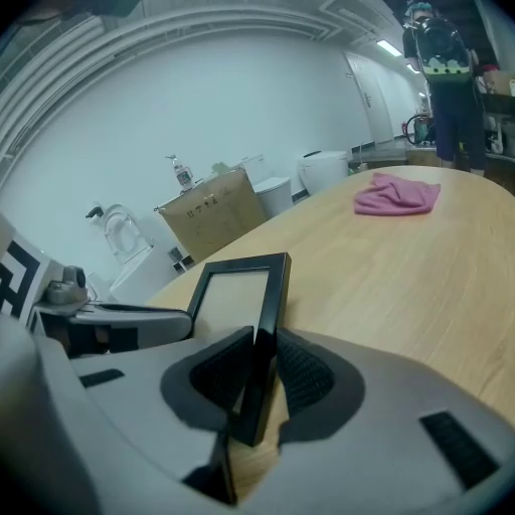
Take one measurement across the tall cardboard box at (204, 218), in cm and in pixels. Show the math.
Actual size ~ 52.5 cm
Edges: (176, 236), (253, 189)
Size in the image = sqrt((253 - 176)**2 + (236 - 189)**2) = 90 px
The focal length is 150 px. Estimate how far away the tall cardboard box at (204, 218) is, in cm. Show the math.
Depth = focal length * actual size / size in the image = 150 * 52.5 / 90 = 87.5 cm
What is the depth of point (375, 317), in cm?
10.7
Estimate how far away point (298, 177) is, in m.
1.74
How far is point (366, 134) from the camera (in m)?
1.96
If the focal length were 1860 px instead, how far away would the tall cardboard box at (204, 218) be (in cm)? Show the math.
Depth = focal length * actual size / size in the image = 1860 * 52.5 / 90 = 1085.0 cm
